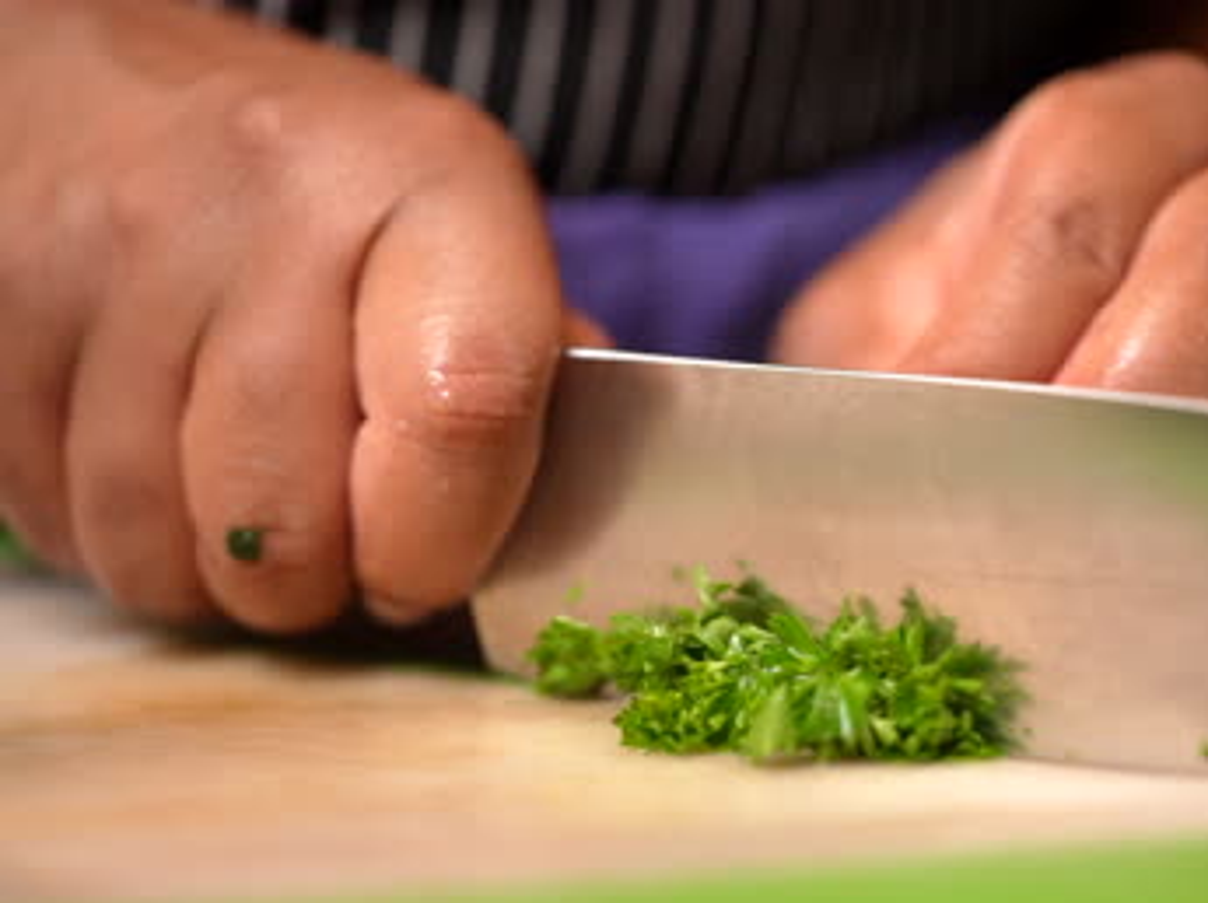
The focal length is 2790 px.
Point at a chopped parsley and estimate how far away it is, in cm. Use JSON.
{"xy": [786, 680], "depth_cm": 35.4}
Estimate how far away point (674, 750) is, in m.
0.357
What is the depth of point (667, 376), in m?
0.385
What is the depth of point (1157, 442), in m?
0.347
